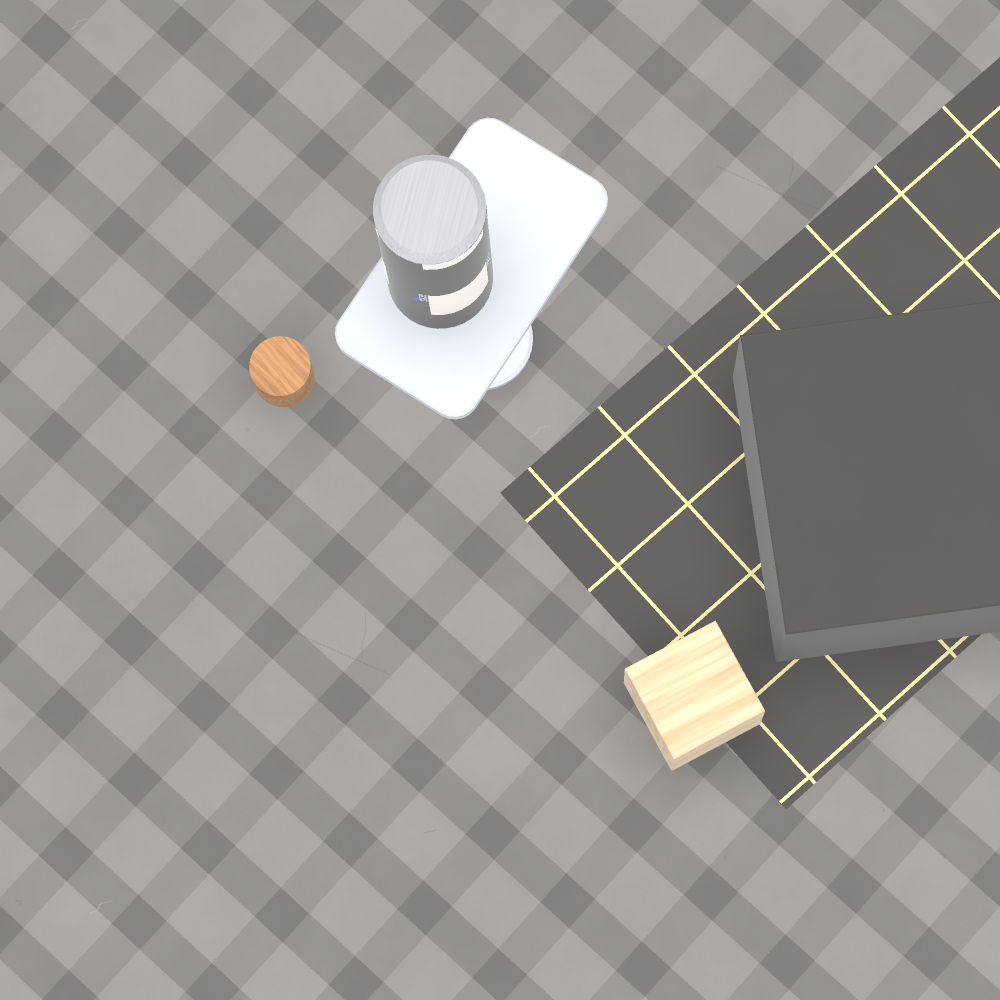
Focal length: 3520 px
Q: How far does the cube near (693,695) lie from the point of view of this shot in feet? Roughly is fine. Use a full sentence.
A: In camera coordinates, the cube near (693,695) has a depth of 6 ft.
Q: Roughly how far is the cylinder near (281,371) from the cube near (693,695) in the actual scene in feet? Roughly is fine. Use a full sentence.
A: A string stretched from the cylinder near (281,371) to the cube near (693,695) would measure 1 ft.
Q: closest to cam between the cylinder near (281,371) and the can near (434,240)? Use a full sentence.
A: Of the cylinder near (281,371) and the can near (434,240), the lower depth value goes to the can.
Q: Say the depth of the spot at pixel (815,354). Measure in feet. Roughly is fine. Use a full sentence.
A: The range from the camera to the spot at pixel (815,354) is 6 ft.
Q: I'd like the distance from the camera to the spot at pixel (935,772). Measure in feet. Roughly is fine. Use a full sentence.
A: The spot at pixel (935,772) lies at roughly 6 ft from the camera.
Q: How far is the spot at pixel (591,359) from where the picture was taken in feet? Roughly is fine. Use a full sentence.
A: Seen from the camera, the spot at pixel (591,359) lies at a depth of 6 ft.
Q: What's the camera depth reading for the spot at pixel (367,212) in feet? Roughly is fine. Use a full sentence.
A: Judging by eye, the spot at pixel (367,212) is 6 ft from the camera.
